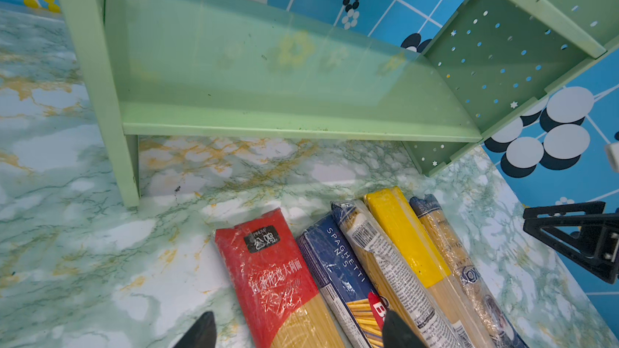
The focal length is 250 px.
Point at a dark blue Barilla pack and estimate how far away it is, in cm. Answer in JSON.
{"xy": [352, 299], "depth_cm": 26.8}
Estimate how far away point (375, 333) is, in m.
0.259
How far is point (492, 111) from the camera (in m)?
0.398
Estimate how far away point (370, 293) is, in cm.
28.1
